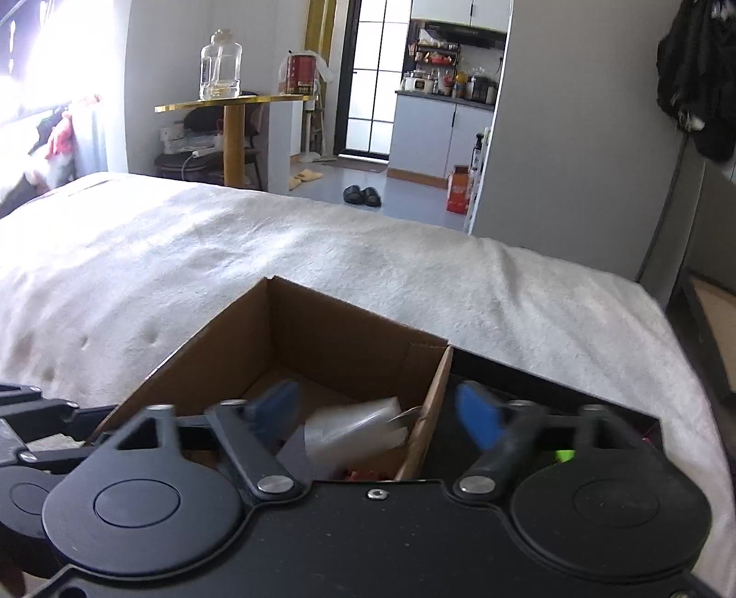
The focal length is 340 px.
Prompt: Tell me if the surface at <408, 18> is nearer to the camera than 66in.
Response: No

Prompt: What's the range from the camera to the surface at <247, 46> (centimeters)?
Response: Roughly 125.5cm.

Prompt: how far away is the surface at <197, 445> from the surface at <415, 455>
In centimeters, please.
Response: roughly 10.7cm

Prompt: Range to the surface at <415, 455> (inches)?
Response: Roughly 6.0in.

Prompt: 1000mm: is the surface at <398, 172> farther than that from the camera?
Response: Yes

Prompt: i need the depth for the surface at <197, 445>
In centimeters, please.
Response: Close to 7.5cm.

